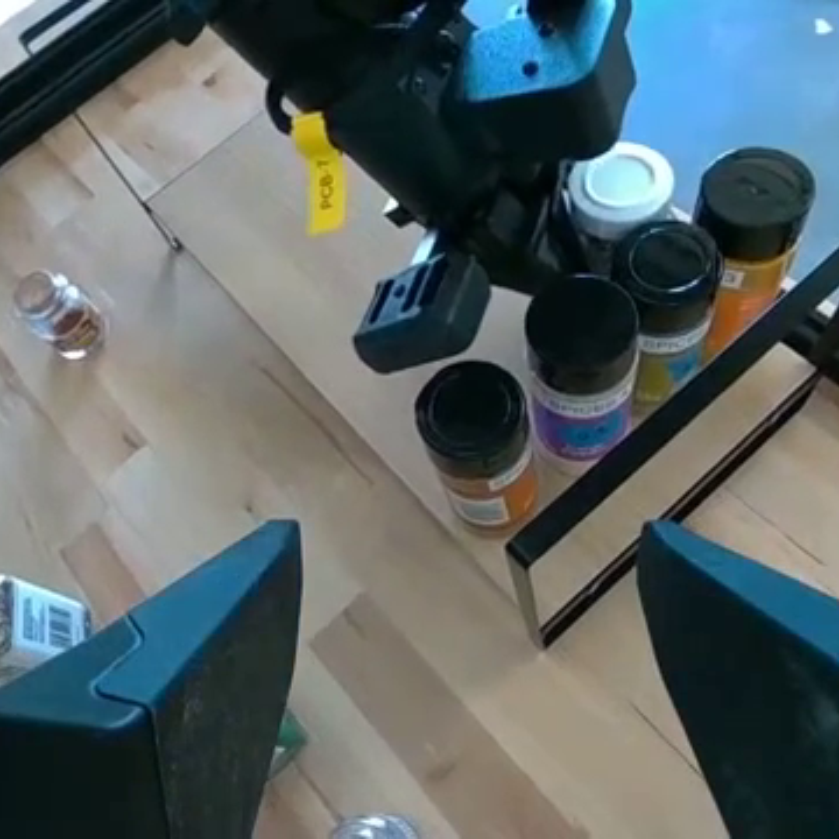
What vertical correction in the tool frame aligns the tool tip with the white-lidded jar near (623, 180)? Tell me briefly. Move 3.9 cm up.
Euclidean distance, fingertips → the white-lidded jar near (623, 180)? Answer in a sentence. Measured at the fingertips, my distance to the white-lidded jar near (623, 180) is 26.7 cm.
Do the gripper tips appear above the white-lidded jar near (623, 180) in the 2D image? No.
